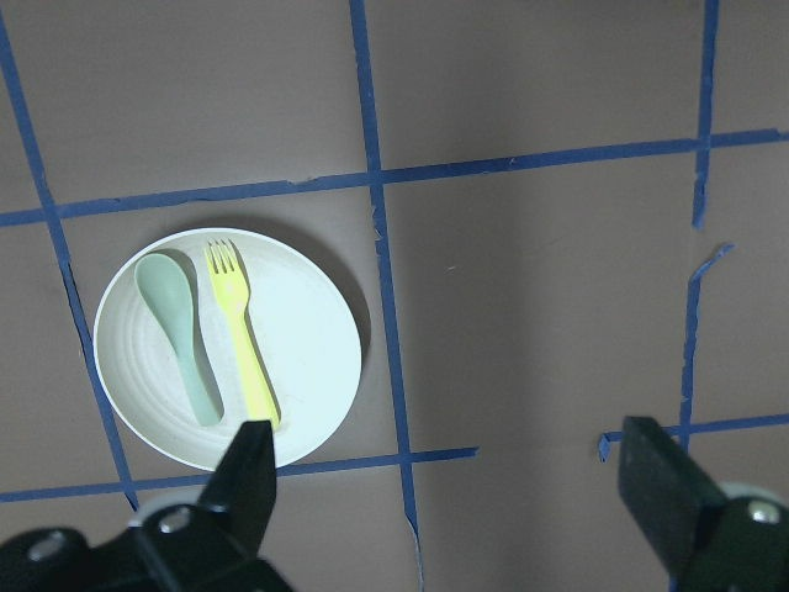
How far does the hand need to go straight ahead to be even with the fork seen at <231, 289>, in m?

About 0.271m

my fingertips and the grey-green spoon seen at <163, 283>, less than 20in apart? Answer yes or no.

Yes

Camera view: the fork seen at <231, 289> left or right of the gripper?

Left

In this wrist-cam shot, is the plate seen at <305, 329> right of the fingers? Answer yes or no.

No

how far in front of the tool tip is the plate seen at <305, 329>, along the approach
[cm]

About 28.6cm

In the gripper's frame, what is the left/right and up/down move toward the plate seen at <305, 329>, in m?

0.096m to the left, 0.050m down

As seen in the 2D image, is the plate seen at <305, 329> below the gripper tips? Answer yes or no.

No

